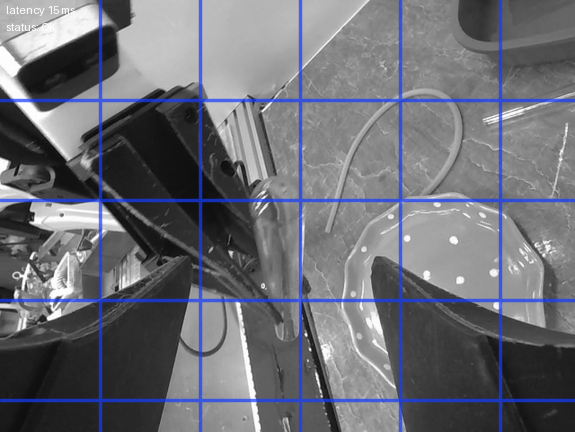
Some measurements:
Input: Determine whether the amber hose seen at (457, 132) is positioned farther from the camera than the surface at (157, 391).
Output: Yes
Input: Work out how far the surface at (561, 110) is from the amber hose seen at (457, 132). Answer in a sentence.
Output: A straight line from the surface at (561, 110) to the amber hose seen at (457, 132) would be 3.5 inches long.
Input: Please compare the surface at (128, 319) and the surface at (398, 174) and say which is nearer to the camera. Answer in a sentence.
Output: Comparing the surface at (128, 319) and the surface at (398, 174), the smaller distance from the camera belongs to the surface at (128, 319).
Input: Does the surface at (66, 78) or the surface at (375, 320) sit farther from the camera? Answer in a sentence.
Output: For the surface at (66, 78) versus the surface at (375, 320), the deeper object is the surface at (375, 320).
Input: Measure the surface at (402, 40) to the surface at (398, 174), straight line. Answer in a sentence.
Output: Taking depth into account, the surface at (402, 40) and the surface at (398, 174) are 7.6 inches apart.
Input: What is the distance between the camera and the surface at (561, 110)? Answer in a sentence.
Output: In this image, the depth of the surface at (561, 110) is roughly 12.4 inches.
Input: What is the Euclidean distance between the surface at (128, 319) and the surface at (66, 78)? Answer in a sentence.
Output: As the crow flies, the surface at (128, 319) to the surface at (66, 78) is 4.5 inches.
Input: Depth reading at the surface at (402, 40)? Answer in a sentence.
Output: The distance between the lens and the surface at (402, 40) is 18.3 inches.
